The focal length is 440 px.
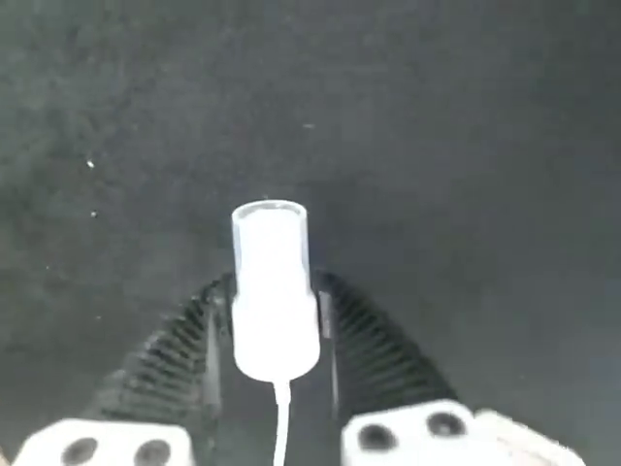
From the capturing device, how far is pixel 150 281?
0.144 m

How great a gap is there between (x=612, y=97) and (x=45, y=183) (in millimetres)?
174

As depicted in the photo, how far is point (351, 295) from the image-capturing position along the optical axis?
0.390ft

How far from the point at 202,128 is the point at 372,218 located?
60mm

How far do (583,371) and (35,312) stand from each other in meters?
0.210

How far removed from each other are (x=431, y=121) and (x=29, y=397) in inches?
6.54

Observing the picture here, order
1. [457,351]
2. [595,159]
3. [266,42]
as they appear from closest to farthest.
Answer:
[266,42], [595,159], [457,351]

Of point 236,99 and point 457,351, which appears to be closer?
point 236,99

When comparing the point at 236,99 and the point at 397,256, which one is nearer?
the point at 236,99

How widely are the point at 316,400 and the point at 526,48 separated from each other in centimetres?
14.1

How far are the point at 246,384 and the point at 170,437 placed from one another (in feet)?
0.304

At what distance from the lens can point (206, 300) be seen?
116mm

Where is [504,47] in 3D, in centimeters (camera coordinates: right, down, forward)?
(5.7, -5.2, 12.7)

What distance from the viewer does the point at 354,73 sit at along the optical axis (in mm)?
125

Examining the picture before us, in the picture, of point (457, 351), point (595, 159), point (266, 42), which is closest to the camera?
point (266, 42)

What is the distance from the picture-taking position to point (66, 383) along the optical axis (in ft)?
0.511

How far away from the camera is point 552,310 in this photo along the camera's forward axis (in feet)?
0.553

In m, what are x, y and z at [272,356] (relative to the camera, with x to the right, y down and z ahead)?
(-0.009, 0.036, 0.122)

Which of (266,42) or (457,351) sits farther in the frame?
(457,351)

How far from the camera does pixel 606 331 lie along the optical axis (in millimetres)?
176

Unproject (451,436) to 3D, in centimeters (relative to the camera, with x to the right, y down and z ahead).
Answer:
(2.6, 3.6, 7.7)

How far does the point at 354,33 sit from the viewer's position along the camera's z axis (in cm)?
12.1

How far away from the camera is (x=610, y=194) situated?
0.151 metres
